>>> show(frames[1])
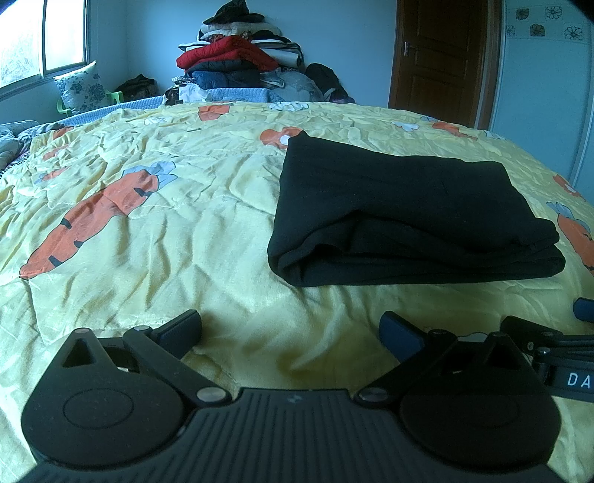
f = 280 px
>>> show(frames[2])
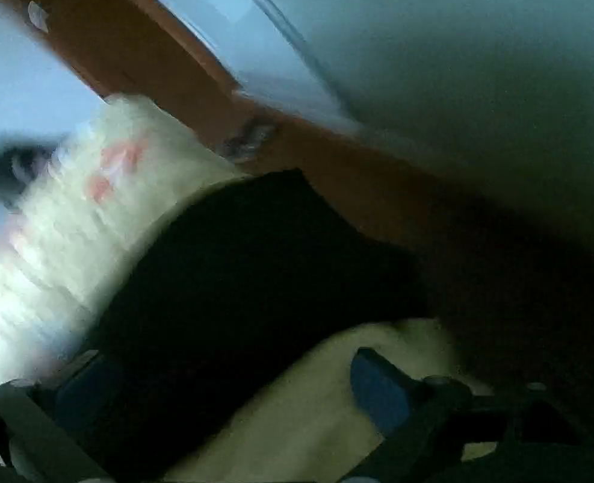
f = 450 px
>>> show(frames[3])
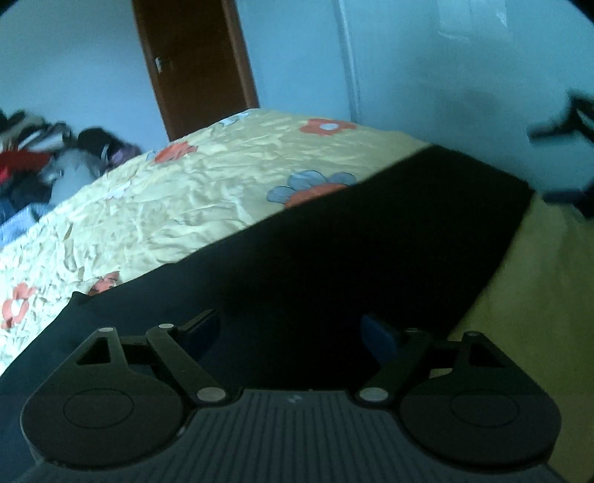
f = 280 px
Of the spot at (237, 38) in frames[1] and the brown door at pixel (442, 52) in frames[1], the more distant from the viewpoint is the brown door at pixel (442, 52) in frames[1].
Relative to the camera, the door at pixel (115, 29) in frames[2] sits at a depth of 208.4 centimeters.
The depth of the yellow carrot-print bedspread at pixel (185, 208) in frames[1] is 23.7 centimeters.
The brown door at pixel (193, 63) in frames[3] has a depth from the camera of 186.3 centimeters.
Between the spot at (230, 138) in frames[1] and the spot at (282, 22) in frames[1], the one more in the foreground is the spot at (230, 138) in frames[1].
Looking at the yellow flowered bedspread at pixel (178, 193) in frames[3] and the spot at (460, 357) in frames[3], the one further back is the yellow flowered bedspread at pixel (178, 193) in frames[3].
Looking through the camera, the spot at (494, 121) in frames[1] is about 109.1 centimeters away.
